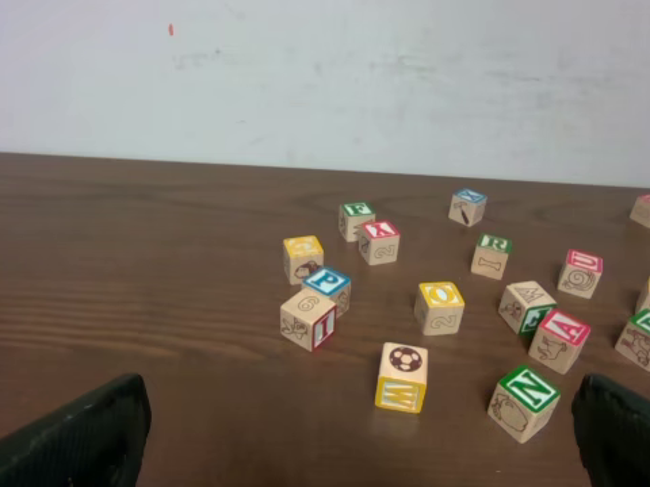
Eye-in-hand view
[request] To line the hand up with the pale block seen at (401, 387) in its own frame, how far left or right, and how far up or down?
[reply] 27mm right, then 129mm down.
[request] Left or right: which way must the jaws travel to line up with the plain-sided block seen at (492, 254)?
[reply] Right.
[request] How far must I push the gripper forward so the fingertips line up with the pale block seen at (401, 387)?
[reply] 136mm.
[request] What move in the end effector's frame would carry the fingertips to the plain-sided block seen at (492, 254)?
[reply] 125mm right, then 118mm down, then 294mm forward.
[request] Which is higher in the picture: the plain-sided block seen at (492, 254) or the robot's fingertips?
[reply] The plain-sided block seen at (492, 254).
